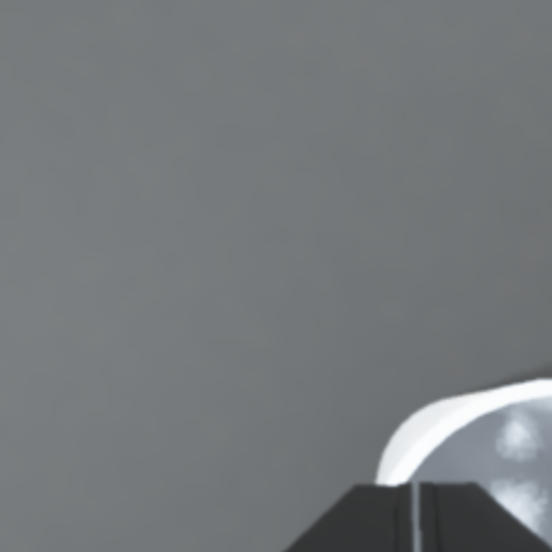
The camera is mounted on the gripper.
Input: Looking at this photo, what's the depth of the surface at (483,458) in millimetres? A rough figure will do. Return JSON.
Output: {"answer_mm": 282}
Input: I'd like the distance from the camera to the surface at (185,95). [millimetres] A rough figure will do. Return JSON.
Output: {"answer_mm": 295}
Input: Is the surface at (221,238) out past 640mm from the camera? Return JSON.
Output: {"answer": false}
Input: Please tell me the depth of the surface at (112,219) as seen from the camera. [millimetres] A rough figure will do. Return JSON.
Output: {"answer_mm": 294}
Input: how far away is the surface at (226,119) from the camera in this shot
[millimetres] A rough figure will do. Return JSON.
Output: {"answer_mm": 295}
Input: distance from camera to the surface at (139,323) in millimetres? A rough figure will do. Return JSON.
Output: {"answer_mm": 292}
